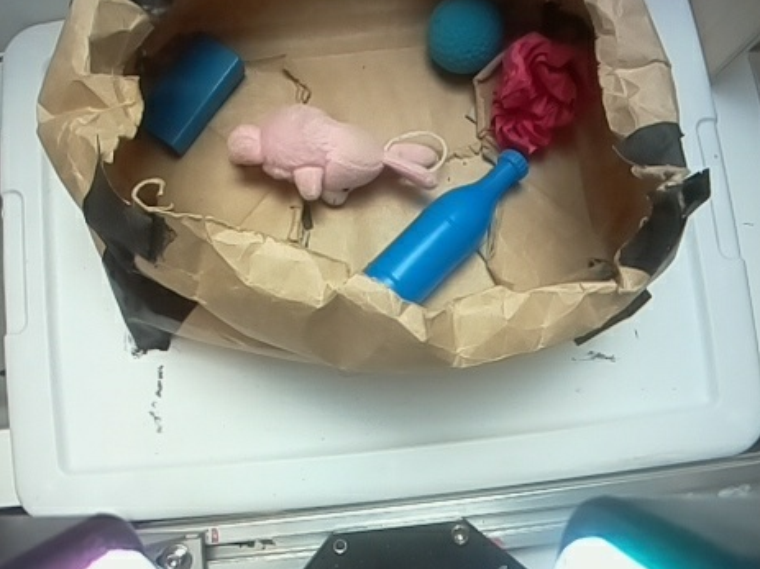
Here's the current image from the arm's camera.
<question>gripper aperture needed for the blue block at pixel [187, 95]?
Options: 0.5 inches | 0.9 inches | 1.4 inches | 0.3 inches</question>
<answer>1.4 inches</answer>
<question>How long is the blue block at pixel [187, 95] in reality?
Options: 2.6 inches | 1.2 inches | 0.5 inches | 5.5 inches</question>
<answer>2.6 inches</answer>
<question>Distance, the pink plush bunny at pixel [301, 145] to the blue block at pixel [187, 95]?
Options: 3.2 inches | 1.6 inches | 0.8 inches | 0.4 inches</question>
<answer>3.2 inches</answer>
